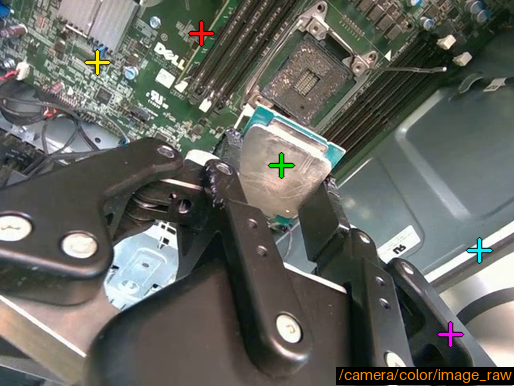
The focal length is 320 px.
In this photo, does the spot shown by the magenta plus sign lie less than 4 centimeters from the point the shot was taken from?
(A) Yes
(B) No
B
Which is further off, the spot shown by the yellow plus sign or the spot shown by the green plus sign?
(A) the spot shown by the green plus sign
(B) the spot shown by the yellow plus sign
B
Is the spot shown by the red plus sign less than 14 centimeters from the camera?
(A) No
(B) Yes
A
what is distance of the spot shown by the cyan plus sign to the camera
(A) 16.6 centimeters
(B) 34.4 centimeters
A
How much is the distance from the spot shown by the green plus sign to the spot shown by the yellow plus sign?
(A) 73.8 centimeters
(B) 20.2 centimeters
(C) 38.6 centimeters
B
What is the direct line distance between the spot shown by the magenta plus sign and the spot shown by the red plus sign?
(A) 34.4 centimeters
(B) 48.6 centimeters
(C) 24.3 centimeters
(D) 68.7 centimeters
C
